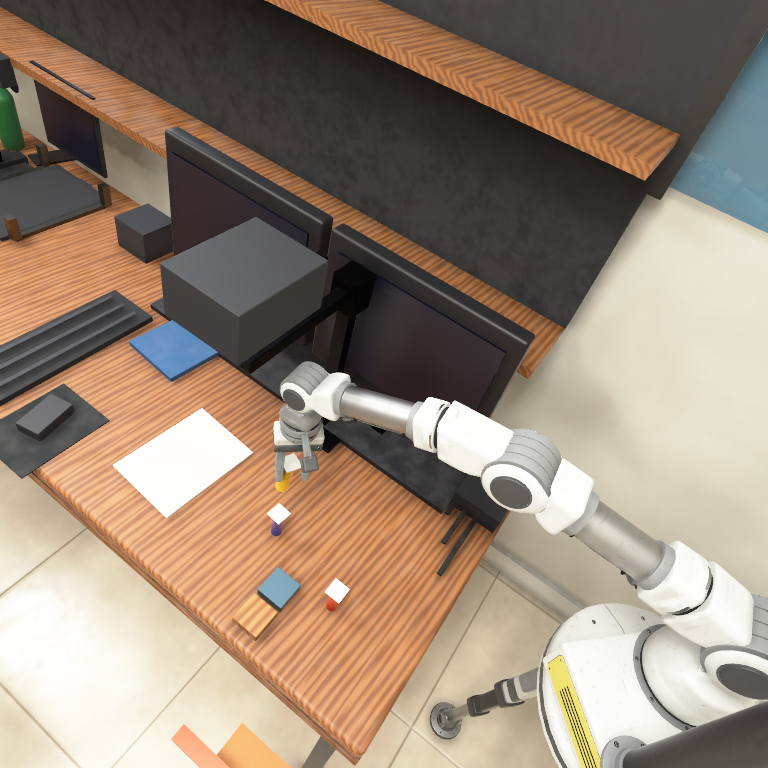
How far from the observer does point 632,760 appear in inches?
27.24

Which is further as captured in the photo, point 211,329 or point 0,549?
point 0,549

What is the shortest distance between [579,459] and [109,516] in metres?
1.212

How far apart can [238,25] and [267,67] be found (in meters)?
0.118

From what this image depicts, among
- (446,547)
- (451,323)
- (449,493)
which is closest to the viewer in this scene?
(451,323)

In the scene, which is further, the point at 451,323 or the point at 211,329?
the point at 451,323

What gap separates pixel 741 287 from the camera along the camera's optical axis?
1.132 metres

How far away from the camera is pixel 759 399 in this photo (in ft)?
4.040

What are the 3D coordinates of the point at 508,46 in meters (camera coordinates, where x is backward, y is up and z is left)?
(-1.080, 0.649, -0.239)

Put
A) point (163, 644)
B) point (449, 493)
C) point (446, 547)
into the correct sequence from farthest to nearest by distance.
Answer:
point (163, 644) → point (449, 493) → point (446, 547)

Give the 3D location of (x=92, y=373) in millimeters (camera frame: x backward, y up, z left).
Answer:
(-1373, 26, 713)

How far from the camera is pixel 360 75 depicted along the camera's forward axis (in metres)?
1.284

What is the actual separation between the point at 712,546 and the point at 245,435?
126.6 centimetres

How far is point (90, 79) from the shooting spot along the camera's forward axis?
167.2 centimetres

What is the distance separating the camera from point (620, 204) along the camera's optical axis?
3.672 ft

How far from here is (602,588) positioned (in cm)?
184.3

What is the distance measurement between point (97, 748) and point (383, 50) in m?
1.798

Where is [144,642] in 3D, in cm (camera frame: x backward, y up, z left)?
(-167.0, -76.9, 71.3)

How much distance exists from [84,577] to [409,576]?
1.155m

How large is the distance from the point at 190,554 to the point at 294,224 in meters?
0.711

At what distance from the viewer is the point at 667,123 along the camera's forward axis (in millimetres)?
1002

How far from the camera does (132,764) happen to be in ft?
4.835

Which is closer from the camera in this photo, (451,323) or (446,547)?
(451,323)
